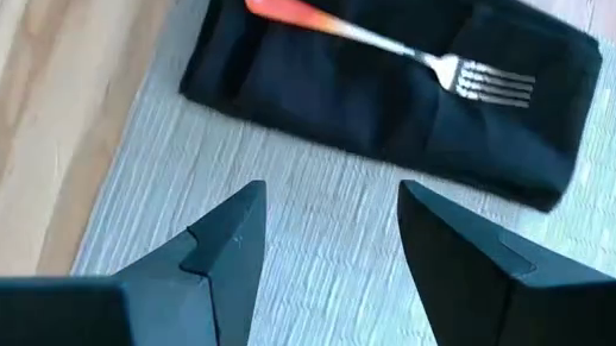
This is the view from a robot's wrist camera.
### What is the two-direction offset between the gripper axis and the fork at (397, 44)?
right: 4.5 cm and up: 2.5 cm

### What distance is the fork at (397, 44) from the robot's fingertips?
about 14.2 cm

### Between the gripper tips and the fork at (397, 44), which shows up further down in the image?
the gripper tips

